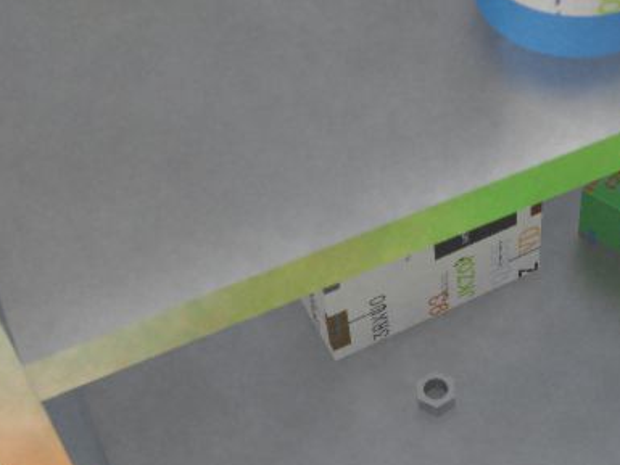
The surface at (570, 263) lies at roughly 64cm from the camera.
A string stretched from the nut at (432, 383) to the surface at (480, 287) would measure 5cm.
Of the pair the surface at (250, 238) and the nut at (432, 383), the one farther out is the nut at (432, 383).
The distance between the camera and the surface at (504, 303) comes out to 63cm.
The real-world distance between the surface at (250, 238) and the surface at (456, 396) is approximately 29cm.
